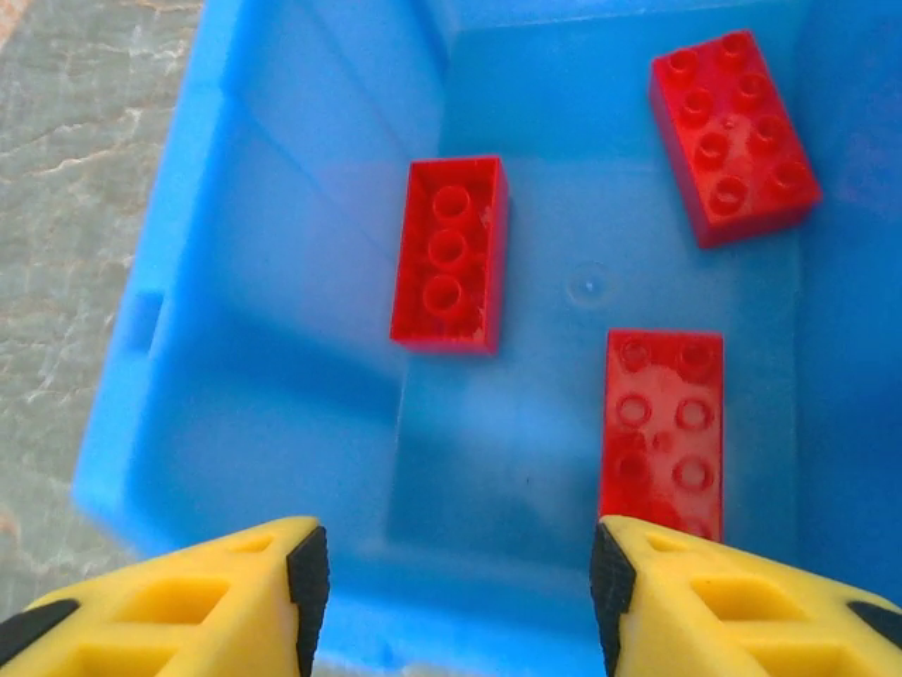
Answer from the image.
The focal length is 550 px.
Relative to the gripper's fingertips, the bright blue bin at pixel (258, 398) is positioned 4 centimeters to the left, 1 centimeter up and 4 centimeters forward.
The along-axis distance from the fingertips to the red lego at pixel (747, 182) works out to 10 centimeters.
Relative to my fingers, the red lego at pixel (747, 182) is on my right.
